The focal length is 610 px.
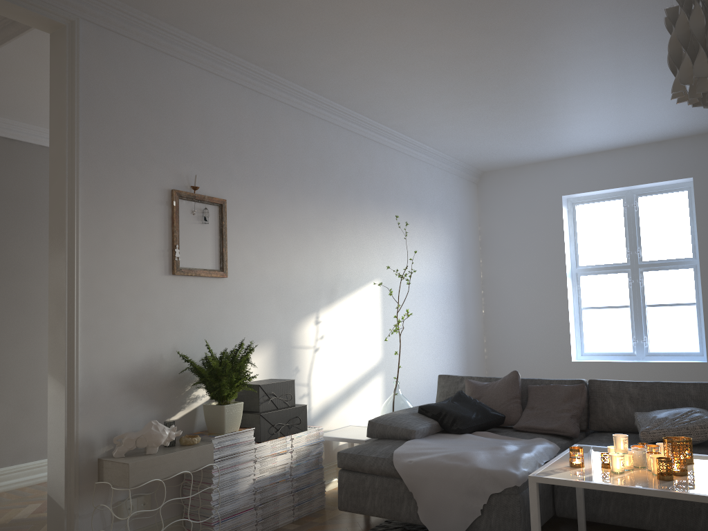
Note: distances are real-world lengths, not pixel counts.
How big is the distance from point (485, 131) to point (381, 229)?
1292 mm

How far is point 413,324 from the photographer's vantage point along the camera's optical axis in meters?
5.48

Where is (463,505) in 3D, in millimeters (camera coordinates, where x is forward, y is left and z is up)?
(3026, -541, -1135)

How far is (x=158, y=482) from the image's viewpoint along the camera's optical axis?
3155mm

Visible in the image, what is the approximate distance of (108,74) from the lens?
3083 millimetres

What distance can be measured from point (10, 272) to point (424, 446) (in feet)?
11.2

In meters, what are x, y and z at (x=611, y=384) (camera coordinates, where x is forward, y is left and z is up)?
(3.91, -1.64, -0.70)

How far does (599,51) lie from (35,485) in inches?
198

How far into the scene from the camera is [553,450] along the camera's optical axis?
3392 mm

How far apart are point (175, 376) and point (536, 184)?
15.1ft

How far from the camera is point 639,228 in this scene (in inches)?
242

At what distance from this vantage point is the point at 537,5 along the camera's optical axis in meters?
3.22

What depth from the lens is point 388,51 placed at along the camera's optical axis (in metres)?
3.72

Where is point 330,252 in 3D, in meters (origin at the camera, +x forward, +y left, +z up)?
(4.53, 0.17, 0.17)

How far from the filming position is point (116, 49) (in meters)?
3.13

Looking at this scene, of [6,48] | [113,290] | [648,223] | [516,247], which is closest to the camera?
[113,290]

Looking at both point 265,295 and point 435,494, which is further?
point 265,295

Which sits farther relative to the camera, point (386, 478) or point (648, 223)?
point (648, 223)

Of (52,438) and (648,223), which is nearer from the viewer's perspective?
(52,438)

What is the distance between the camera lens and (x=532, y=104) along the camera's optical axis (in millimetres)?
4732

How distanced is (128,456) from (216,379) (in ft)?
1.88

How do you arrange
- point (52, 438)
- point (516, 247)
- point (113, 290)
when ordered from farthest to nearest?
point (516, 247), point (113, 290), point (52, 438)

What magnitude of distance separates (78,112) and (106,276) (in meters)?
0.79
